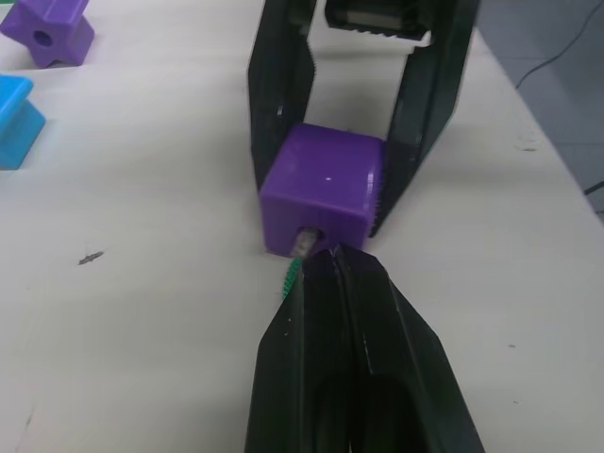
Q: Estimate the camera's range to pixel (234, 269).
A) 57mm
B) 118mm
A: B)
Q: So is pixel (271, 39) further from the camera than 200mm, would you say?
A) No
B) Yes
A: A)
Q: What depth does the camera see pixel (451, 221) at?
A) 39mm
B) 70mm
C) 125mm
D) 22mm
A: C)
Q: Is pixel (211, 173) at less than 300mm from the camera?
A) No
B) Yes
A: B)
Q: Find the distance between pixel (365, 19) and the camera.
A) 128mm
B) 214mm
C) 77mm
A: A)
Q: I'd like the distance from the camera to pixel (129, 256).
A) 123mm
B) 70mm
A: A)
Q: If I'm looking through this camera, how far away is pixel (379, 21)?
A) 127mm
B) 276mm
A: A)
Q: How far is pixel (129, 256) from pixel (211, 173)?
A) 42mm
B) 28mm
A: A)
